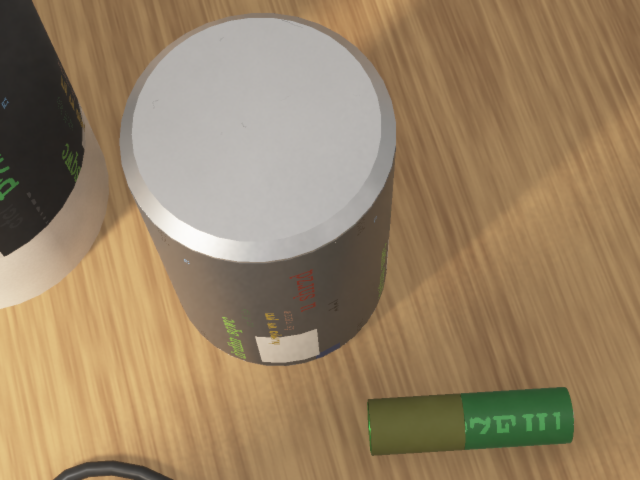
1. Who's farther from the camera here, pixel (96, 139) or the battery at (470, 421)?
Pixel (96, 139)
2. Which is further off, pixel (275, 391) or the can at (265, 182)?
Pixel (275, 391)
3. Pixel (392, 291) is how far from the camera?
404mm
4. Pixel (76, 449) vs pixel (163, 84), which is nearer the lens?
Pixel (163, 84)
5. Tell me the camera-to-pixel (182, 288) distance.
349mm
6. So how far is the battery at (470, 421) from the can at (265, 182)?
117mm
